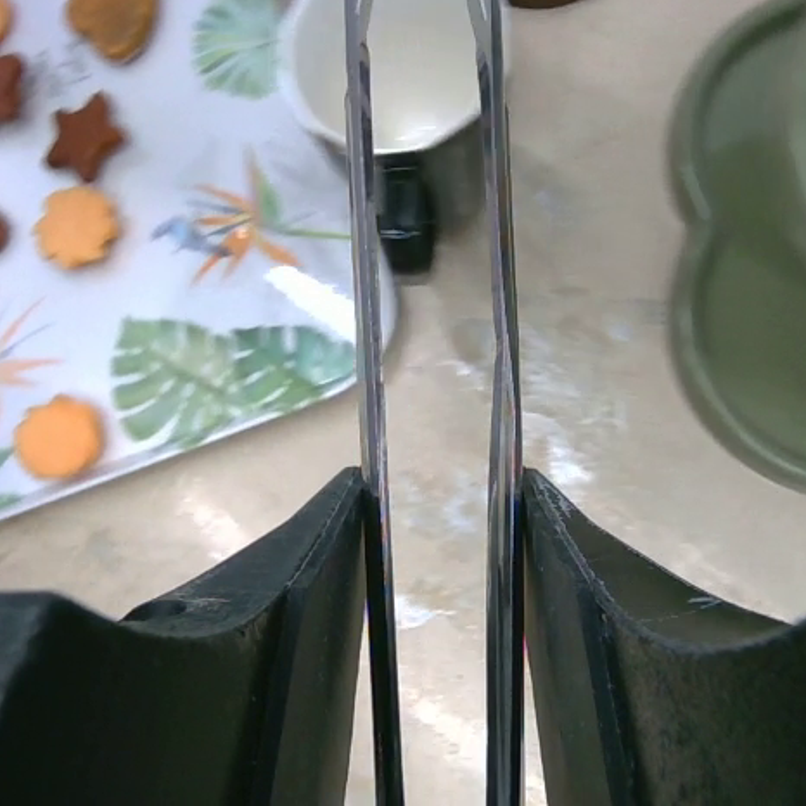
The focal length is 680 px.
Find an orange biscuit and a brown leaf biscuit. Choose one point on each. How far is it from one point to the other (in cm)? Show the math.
Orange biscuit: at (61, 434), depth: about 33.6 cm
Brown leaf biscuit: at (111, 11), depth: about 36.4 cm
Gap in the image plane: about 22.8 cm
Depth gap = 36.4 - 33.6 = 2.8 cm
Total distance = sqrt(gap in the image plane^2 + depth gap^2) = sqrt(22.8^2 + 2.8^2) = 23.0 cm
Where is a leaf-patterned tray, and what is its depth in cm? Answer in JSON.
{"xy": [211, 329], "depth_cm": 35.0}
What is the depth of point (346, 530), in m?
0.11
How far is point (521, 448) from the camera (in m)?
0.32
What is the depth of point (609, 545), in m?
0.10
